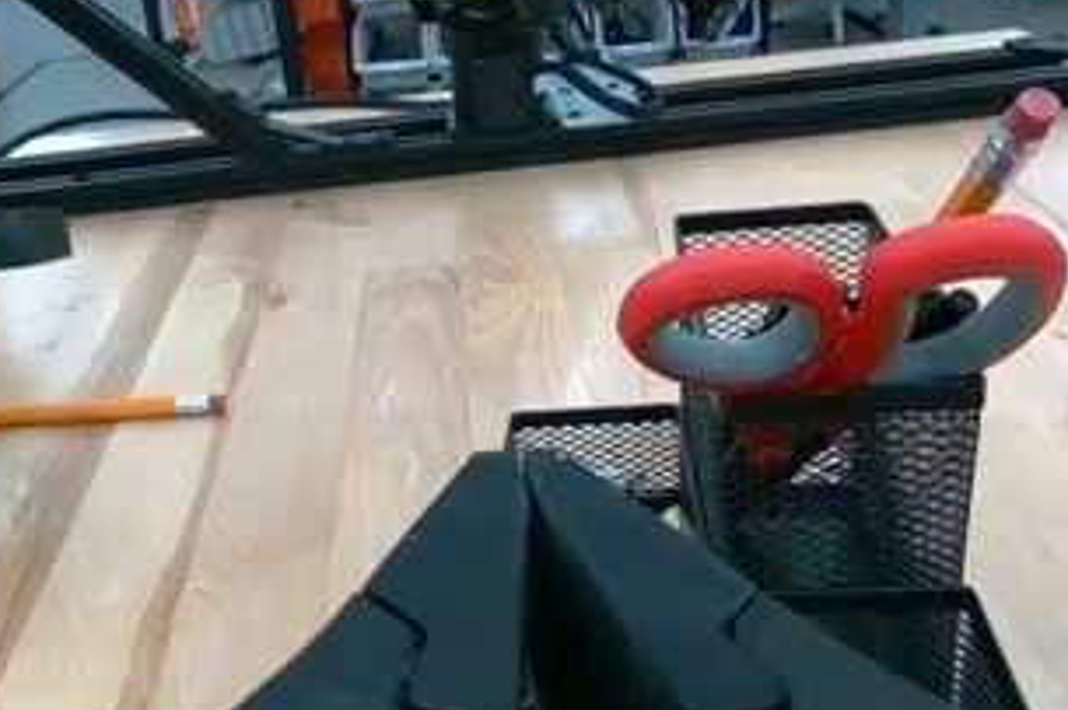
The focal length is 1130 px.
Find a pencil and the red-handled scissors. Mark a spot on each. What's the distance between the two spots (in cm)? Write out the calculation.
Pencil: pixel (169, 403), depth ≈ 46.0 cm
Red-handled scissors: pixel (824, 348), depth ≈ 21.0 cm
Difference in the image plane ≈ 17.7 cm
Depth difference = 46.0 - 21.0 = 25.0 cm
Total distance = √(difference in the image plane² + depth difference²) = √(17.7² + 25.0²) = 30.6 cm
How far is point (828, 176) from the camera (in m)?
0.602
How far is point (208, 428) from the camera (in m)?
0.445
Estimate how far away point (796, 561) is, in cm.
26.3
